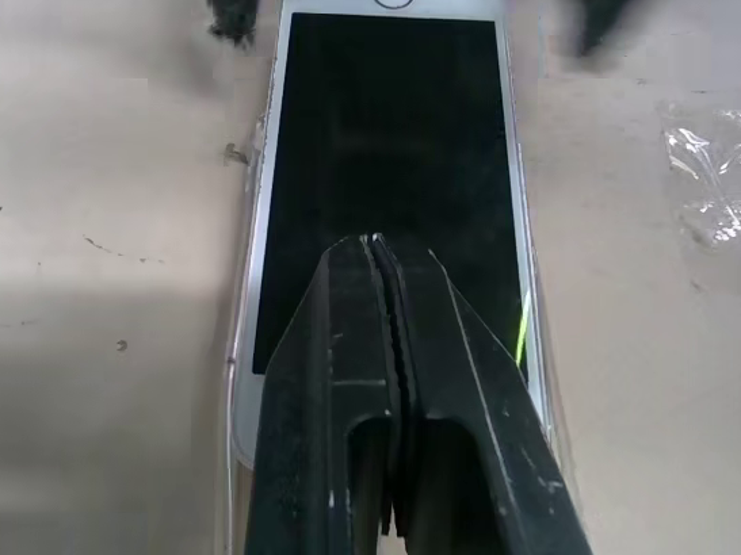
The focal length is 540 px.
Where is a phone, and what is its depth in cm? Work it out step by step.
Location: (416, 175)
Edges: (252, 222), (523, 194)
Size in pixels = √((523 - 252)² + (222 - 194)²) = 272 px
True size ≈ 5.7 cm
Depth = focal length × true size / size in pixels = 540 × 5.7 / 272 = 11.3 cm
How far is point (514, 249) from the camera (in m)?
0.107
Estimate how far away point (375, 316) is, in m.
0.068
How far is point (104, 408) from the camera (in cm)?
9.8
